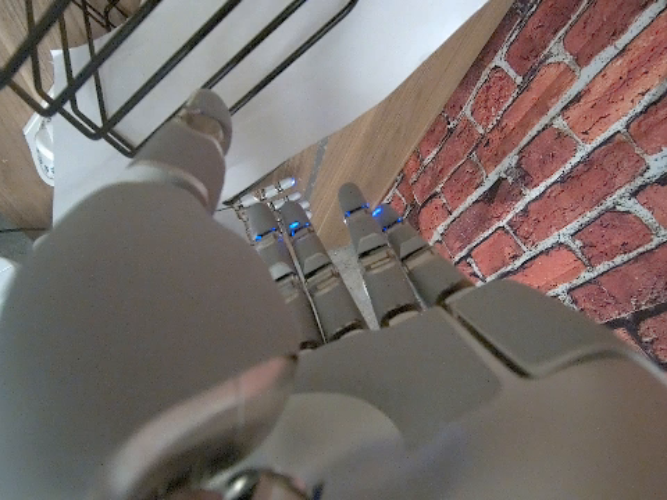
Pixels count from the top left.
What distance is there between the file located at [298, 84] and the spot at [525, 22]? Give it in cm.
50 cm
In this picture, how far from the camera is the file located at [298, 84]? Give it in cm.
16 cm
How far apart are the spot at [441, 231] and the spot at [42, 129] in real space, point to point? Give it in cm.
65 cm
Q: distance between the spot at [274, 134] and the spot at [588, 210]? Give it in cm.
50 cm
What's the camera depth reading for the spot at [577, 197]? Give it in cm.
47 cm
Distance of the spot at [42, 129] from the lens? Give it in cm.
31 cm
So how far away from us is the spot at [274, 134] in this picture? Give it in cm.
17 cm
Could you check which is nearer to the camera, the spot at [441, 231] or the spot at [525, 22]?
The spot at [525, 22]
